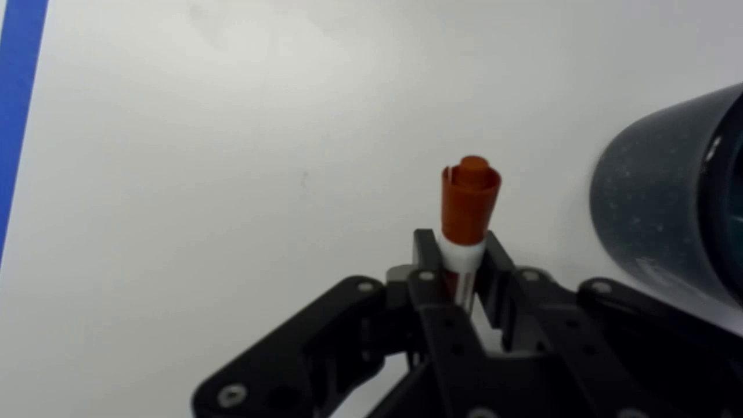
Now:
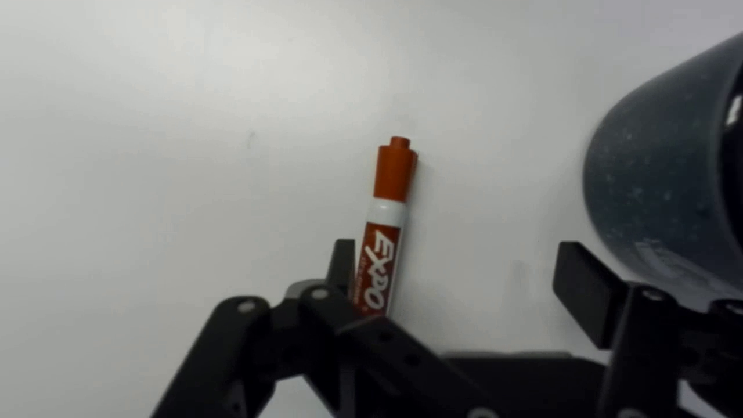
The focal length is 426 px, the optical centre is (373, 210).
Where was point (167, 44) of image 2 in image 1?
[228, 101]
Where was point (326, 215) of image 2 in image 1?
[371, 241]
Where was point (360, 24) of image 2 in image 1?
[394, 77]
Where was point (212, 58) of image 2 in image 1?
[267, 112]
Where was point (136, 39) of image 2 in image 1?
[201, 98]
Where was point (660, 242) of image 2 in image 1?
[656, 262]
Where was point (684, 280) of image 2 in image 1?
[677, 290]
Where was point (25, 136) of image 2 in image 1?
[111, 185]
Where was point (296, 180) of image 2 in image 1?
[344, 213]
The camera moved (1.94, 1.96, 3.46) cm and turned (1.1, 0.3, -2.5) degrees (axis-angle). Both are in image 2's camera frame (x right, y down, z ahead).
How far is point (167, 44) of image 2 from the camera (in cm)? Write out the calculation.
Match in image 1: (228, 101)
Lens distortion: small
Corrected for the turn = (228, 101) rotated by (-1.1, -0.3, 2.5) degrees = (231, 103)
Disparity in x = 231 − 167 = 64 px
Pixels from centre = 231 − 373 = -142 px
Depth = (focal length × move right − pixels from centre × move ahead) / disparity = (426 × 1.94 − (-142) × 3.46) / 64 = (826.44 − (-491.32)) / 64 = 1317.76 / 64 = 20.6 cm
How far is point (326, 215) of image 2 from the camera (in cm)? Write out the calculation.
Match in image 1: (371, 241)
Lens distortion: small
Corrected for the turn = (371, 241) rotated by (-1.1, -0.3, 2.5) degrees = (367, 249)
Disparity in x = 367 − 326 = 41 px
Pixels from centre = 367 − 373 = -6 px
Depth = (focal length × move right − pixels from centre × move ahead) / disparity = (426 × 1.94 − (-6) × 3.46) / 41 = (826.44 − (-20.76)) / 41 = 847.2 / 41 = 20.7 cm
